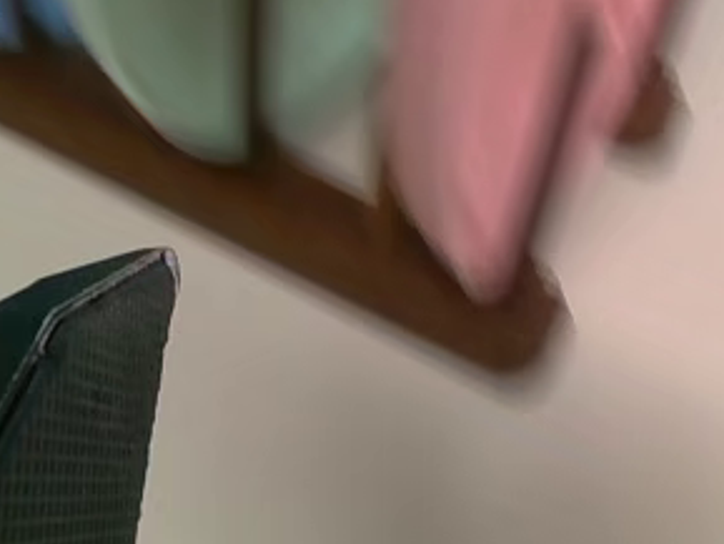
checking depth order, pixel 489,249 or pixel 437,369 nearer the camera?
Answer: Pixel 489,249
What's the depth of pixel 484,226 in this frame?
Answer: 0.198 metres
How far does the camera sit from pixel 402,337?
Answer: 0.246 metres
